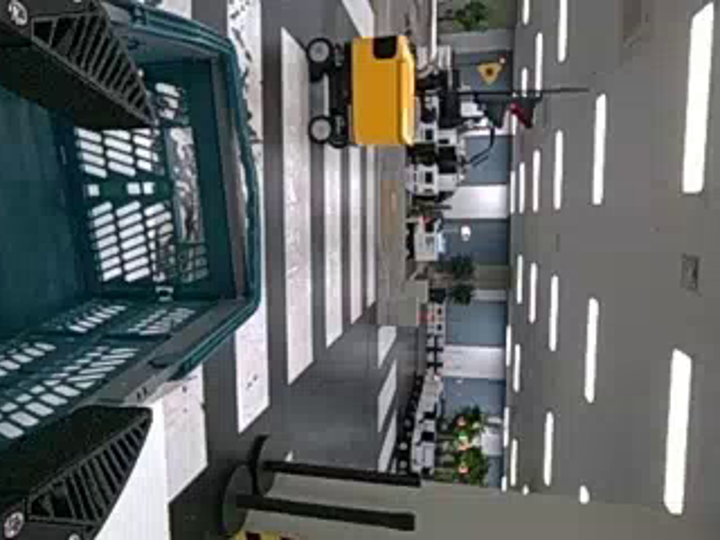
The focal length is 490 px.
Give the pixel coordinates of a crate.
(235, 203)
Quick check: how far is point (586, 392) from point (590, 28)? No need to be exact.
The straight-line distance between point (586, 392) and point (590, 28) is 4.6 meters.
